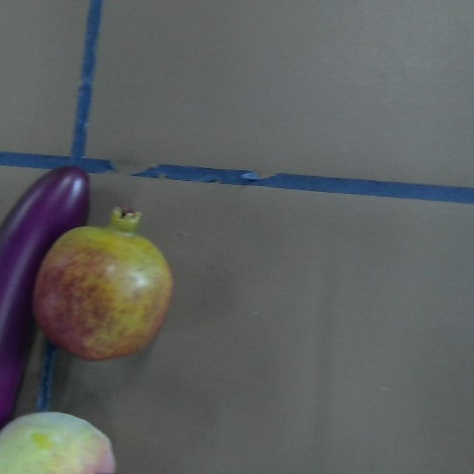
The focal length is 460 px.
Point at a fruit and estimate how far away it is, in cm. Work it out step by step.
Pixel: (102, 294)
Opposite edges: (37, 323), (166, 259)
Size in pixels = sqrt((166 - 37)**2 + (323 - 259)**2) = 144 px
Real size ~ 7.7 cm
Distance from the camera = focal length * real size / size in pixels = 460 * 7.7 / 144 = 24.6 cm
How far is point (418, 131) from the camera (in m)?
0.29
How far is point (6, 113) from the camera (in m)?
0.33
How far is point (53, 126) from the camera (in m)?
0.33
